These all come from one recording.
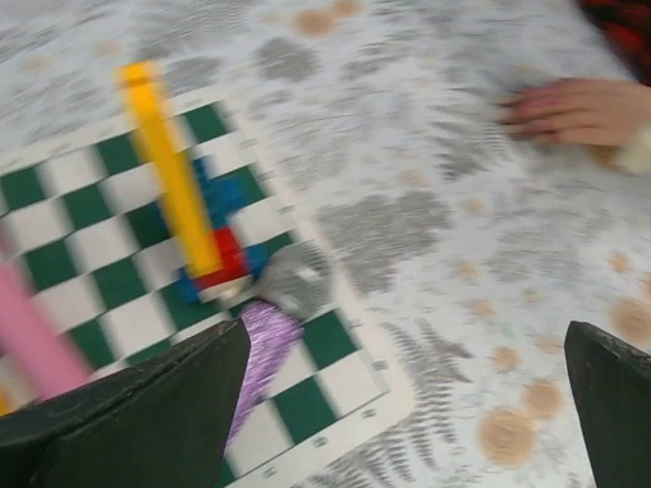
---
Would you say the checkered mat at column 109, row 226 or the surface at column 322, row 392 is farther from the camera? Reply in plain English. The checkered mat at column 109, row 226 is the farther one.
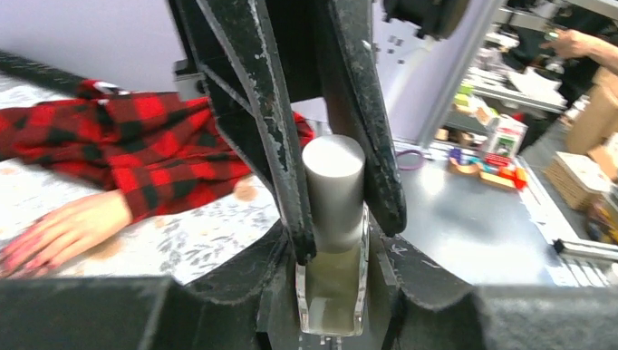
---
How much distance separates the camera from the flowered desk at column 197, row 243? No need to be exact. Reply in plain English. Somewhere near 22 in.
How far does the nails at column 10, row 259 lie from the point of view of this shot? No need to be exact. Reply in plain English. The camera is 19 in from the nails at column 10, row 259.
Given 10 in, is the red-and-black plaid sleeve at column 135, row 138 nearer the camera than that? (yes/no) No.
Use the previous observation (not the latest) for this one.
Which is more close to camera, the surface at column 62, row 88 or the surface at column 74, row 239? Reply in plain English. It's the surface at column 74, row 239.
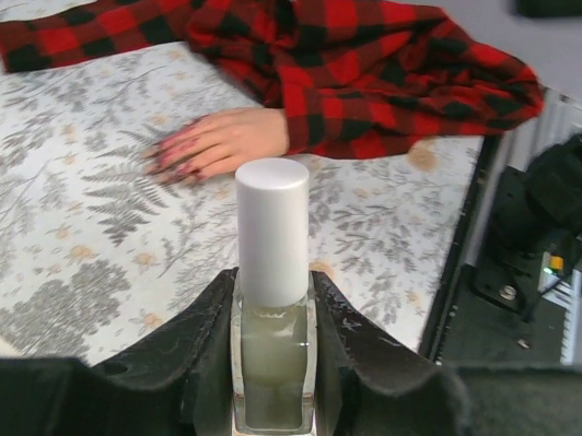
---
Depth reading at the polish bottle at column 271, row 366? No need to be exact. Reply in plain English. Close to 4 in.
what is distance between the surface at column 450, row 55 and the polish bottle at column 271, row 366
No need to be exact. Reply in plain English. About 24 in apart.
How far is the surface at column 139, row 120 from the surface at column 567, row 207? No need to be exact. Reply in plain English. Looks like 18 in.
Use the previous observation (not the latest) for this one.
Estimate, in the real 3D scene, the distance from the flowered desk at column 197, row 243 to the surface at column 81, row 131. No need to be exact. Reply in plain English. Around 11 in.
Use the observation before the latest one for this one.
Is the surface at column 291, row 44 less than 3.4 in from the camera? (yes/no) No.
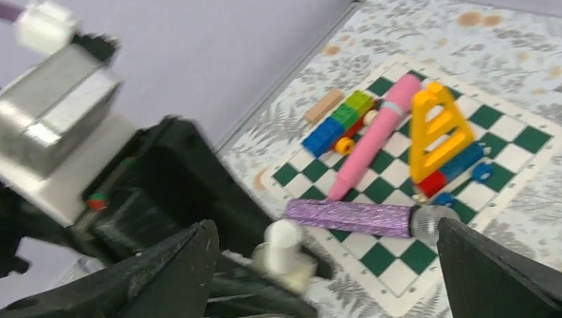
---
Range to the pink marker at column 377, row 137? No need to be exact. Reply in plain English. Depth: 24 in.
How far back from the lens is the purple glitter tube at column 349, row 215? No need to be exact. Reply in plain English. It's 21 in away.
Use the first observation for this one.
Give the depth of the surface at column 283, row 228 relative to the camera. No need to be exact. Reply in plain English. 18 in, roughly.
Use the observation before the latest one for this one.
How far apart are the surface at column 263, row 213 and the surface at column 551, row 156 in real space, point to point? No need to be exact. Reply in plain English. 17 in
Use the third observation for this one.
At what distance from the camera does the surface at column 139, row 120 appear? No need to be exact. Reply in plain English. About 21 in.
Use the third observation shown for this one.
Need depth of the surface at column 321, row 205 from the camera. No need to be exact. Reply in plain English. Roughly 20 in from the viewpoint.
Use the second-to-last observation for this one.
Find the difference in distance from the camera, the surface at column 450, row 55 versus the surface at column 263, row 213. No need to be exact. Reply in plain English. Roughly 20 in.
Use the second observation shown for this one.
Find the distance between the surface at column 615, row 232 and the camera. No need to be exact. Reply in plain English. Looks like 83 in.
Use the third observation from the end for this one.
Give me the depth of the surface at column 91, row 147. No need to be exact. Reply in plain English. About 24 in.
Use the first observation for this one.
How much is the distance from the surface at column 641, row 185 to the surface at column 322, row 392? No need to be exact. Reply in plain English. Somewhere around 13 in.
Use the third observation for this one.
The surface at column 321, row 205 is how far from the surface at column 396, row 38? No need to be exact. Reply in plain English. Estimated: 10 in.
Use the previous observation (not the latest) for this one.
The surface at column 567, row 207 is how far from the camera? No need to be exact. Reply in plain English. It's 17 in away.
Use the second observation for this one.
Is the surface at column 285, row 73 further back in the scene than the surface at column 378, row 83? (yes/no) Yes.
